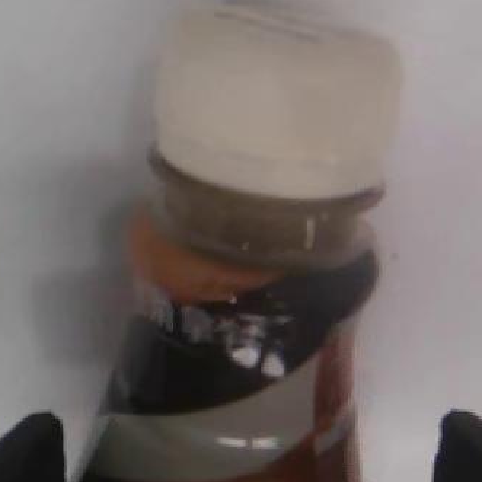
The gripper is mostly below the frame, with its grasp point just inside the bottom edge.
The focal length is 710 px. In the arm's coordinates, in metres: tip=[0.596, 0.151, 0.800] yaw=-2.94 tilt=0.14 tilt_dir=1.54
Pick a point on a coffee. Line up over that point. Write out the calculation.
Coffee: at (238, 386)
Going straight down, the gripper lands at: (253, 464)
Gap right in the image ~ -0.002 m
Gap up in the image ~ 0.025 m
Image right, in the arm's axes = (cos(yaw), sin(yaw)) = (cos(-2.94), sin(-2.94)) = (-0.980, -0.200)
Image up, in the arm's axes = (-sin(yaw), cos(yaw)) = (0.200, -0.980)
Move = gap right * image right + gap up * image up = -0.002 * (-0.980, -0.200) + 0.025 * (0.200, -0.980) = (0.007, -0.024) m
Goal = tip + move = (0.596, 0.151) + (0.007, -0.024) = (0.603, 0.127) m
Length of the move = sqrt(0.007**2 + (-0.024)**2) = 0.025 m
Lined up before moving (within 0.02 m)? 0.025 >= 0.02, so no
